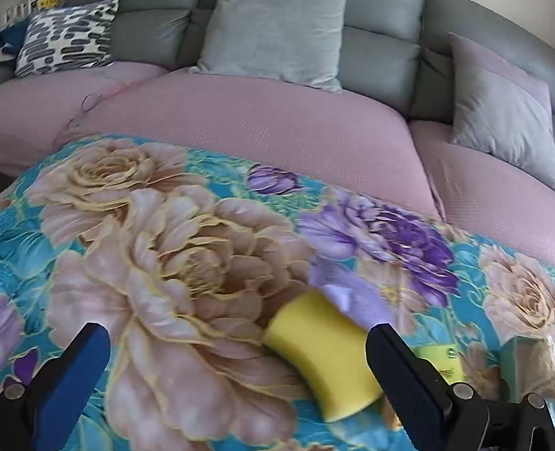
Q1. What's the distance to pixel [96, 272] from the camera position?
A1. Its depth is about 24.6 centimetres.

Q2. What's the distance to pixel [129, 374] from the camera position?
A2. Its depth is about 19.3 centimetres.

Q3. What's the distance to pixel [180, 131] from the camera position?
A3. Its depth is about 48.3 centimetres.

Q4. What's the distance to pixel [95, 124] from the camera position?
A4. Its depth is about 50.7 centimetres.

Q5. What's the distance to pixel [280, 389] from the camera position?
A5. Its depth is about 20.5 centimetres.

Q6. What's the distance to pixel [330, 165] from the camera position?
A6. Its depth is about 46.4 centimetres.

